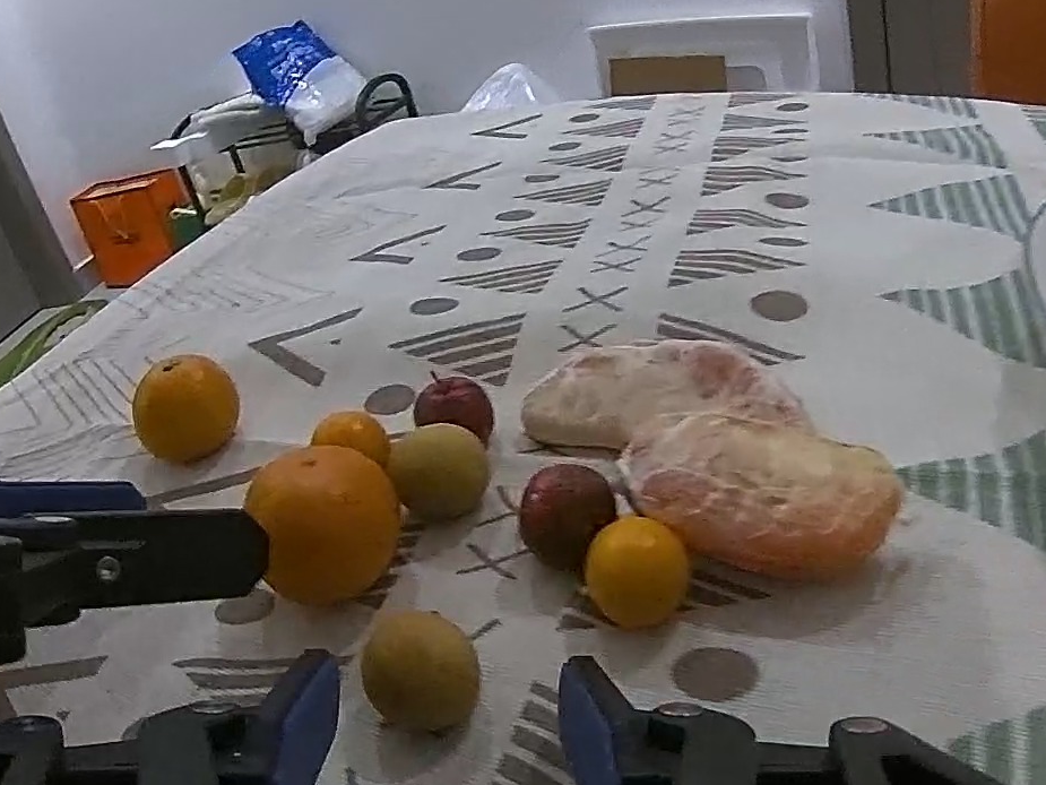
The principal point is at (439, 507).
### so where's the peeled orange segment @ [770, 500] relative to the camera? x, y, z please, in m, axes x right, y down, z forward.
[0.073, 0.007, 0.180]

